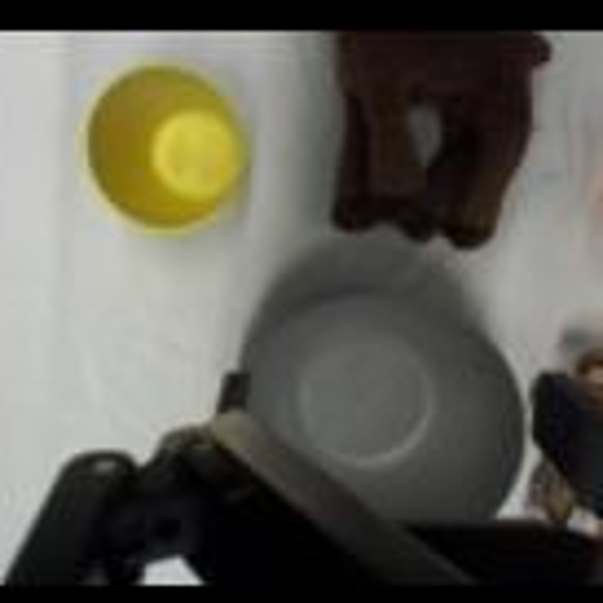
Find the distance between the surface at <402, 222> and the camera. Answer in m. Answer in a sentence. The surface at <402, 222> sits 0.309m from the camera.
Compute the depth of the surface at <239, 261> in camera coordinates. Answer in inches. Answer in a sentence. Seen from the camera, the surface at <239, 261> lies at a depth of 13.7in.
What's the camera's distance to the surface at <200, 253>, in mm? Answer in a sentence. The surface at <200, 253> appears at a camera distance of 348mm.
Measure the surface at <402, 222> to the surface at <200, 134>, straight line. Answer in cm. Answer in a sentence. The distance of the surface at <402, 222> from the surface at <200, 134> is about 13.7cm.
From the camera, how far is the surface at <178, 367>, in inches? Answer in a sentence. The distance between the lens and the surface at <178, 367> is 14.3in.
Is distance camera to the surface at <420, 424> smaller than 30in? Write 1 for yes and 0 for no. 1
